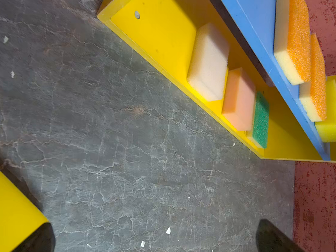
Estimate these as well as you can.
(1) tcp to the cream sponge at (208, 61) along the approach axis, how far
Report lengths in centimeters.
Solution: 27.5 cm
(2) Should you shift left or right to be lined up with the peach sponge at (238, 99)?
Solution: right
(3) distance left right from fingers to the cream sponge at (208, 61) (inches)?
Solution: 3.6 in right
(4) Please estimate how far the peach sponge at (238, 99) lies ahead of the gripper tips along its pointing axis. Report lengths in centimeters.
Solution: 30.0 cm
